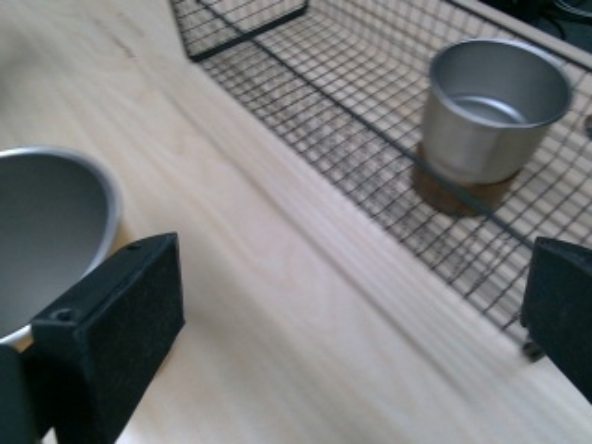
Q1. Is the camera more than 300mm away from the spot at pixel column 148, row 32? Answer yes or no.
A1. Yes

Q2. Could you work out the distance between the spot at pixel column 526, row 228 and the spot at pixel column 265, row 147 in mm? Reply in plain English.
A2. It comes to 195mm.

Q3. How long would a straight line from the spot at pixel column 197, row 147 to the spot at pixel column 148, row 32 be in mm? Reply in plain English.
A3. Just about 181mm.

Q4. Depth estimate for the spot at pixel column 265, row 147, please. (in mm) Reply in plain English.
A4. Roughly 314mm.

Q5. Would the spot at pixel column 526, row 228 be more than 380mm from the camera in this shot? Answer yes or no.
A5. No

